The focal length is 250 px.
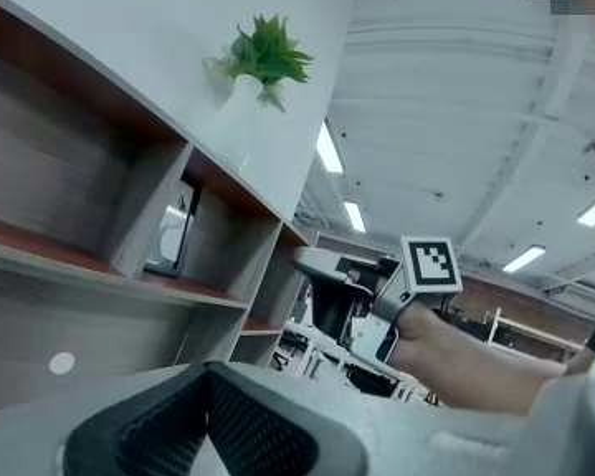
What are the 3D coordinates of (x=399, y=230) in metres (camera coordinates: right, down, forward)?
(2.092, -0.151, 5.296)

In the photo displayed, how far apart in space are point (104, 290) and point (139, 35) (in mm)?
464

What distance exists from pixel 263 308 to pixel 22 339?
2.166 feet

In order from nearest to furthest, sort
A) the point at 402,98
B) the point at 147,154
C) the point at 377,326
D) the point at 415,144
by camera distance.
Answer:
the point at 377,326 → the point at 147,154 → the point at 402,98 → the point at 415,144

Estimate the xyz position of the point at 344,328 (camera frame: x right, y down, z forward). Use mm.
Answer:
(60, 108, 306)

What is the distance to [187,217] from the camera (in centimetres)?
46.2

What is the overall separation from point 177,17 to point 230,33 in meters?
0.158

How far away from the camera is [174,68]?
37.8cm

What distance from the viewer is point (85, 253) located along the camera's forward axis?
0.885 ft

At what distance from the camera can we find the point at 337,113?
101.74 inches

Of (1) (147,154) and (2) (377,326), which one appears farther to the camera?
(1) (147,154)

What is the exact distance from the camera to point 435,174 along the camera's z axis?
3.096 metres

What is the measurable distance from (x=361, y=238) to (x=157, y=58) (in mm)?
5703

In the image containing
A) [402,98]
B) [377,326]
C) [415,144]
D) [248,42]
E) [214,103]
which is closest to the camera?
[377,326]

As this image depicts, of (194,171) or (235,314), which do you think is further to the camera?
(235,314)

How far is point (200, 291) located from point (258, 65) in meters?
0.452

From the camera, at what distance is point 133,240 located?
0.930 feet

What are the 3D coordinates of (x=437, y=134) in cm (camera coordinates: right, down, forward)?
(144.2, -100.2, 243.9)

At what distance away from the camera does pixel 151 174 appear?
31.2 centimetres

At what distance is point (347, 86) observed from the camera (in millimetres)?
2188

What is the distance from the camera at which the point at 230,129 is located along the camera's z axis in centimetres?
40.4

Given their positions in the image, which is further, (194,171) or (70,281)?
(194,171)

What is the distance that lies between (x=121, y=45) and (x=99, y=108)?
0.464ft
